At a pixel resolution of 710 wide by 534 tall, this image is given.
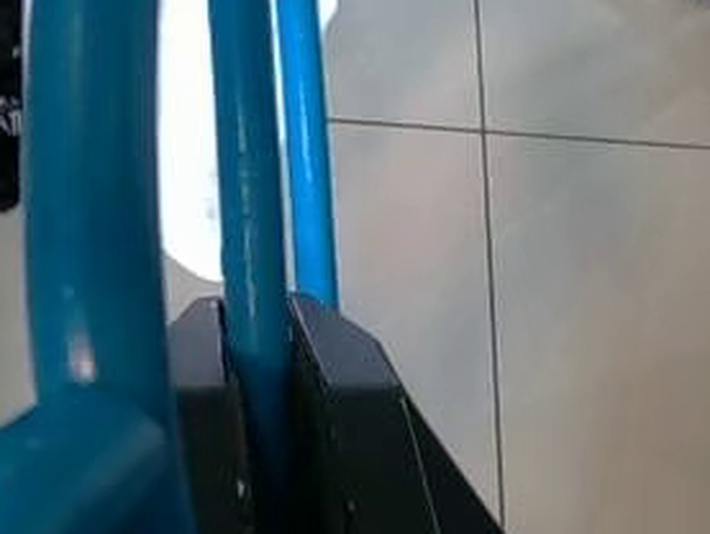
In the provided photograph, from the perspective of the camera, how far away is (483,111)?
1014 millimetres

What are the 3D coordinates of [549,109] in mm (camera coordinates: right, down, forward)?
(183, -153, 1029)

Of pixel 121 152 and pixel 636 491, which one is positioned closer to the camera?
pixel 121 152

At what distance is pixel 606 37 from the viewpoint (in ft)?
3.50

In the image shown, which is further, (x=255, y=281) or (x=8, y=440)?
(x=255, y=281)

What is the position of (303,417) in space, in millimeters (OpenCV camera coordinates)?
(-4, 12, 86)

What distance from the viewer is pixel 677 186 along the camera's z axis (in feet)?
3.38

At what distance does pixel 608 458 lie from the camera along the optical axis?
948 millimetres

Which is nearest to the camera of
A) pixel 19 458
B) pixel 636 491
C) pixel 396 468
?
pixel 19 458

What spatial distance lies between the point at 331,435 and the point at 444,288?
0.88 meters

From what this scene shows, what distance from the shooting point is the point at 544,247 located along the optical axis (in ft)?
3.23

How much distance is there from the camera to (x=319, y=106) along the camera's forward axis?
0.400ft

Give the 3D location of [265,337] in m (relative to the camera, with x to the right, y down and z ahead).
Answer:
(-0.008, 0.006, 0.092)

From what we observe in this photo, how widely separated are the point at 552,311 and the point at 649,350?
0.297ft

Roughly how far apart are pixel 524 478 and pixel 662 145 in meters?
0.35

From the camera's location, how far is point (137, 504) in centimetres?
5.6

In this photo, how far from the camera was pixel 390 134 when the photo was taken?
0.98 m

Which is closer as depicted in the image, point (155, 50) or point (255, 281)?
point (155, 50)

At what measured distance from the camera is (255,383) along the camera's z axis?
0.09m

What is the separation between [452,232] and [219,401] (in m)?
0.90

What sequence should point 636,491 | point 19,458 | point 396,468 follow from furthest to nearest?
point 636,491
point 396,468
point 19,458

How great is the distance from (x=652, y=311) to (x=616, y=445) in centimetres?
12.6

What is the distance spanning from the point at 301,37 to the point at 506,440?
2.759ft
